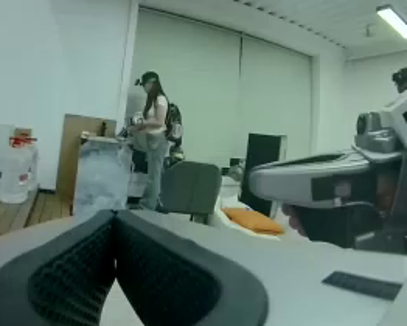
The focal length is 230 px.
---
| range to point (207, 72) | 3.14 m |
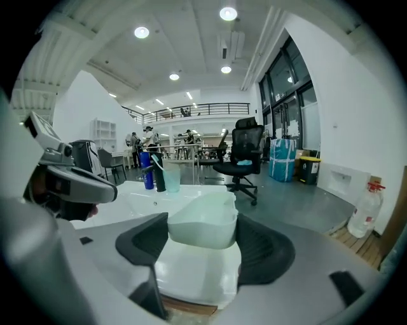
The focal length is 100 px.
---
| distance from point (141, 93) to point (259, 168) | 7.45 m |
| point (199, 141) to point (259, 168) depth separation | 4.91 m |
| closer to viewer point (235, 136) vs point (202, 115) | Point (235, 136) |
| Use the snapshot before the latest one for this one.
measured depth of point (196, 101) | 3.13 m |
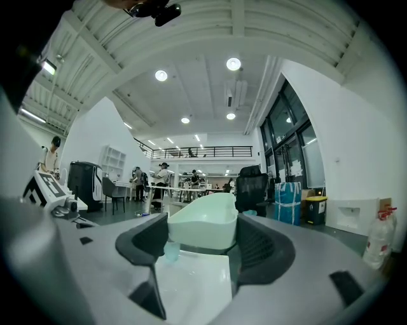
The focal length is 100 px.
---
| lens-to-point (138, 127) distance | 6.13 m |
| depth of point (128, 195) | 3.23 m |
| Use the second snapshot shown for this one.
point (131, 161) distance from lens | 3.55 m |
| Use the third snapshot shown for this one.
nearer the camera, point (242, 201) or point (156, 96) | Point (242, 201) |
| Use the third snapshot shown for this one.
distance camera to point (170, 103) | 4.53 m |
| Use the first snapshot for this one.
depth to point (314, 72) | 4.39 m |
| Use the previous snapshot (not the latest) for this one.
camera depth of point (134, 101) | 4.90 m |
